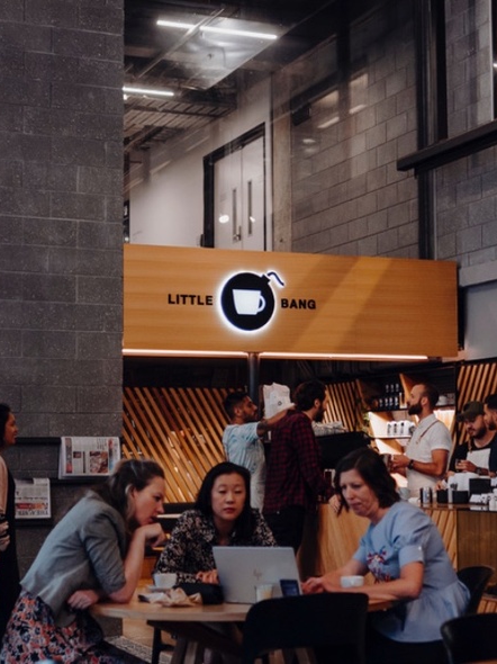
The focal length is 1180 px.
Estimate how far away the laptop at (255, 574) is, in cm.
440.6
